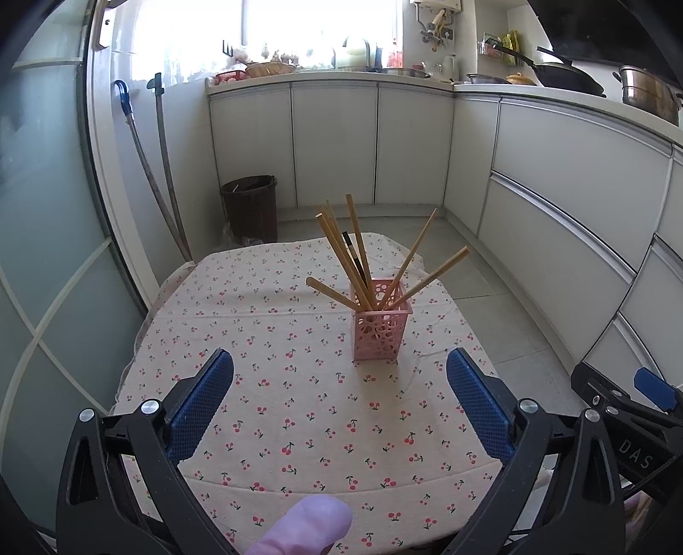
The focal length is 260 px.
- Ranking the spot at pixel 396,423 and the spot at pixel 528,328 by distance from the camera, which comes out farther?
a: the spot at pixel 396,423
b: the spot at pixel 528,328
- b
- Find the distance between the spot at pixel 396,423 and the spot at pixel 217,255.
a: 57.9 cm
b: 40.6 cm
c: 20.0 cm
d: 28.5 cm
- a
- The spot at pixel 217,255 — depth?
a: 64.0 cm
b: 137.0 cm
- a
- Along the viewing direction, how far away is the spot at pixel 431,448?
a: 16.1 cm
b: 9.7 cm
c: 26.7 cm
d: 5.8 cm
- c
